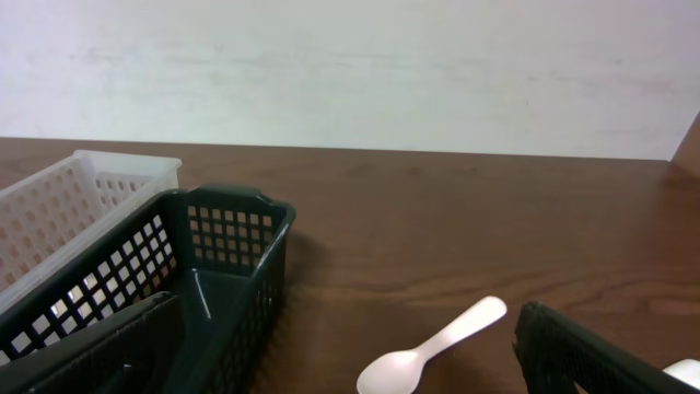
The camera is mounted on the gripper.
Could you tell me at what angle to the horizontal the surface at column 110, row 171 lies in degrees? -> 84
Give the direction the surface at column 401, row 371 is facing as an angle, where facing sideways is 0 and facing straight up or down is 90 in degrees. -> 84
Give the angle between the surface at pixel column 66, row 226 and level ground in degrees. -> 90
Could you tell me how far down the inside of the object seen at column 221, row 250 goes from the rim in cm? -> 8.6
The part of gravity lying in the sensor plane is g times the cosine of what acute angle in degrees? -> 31
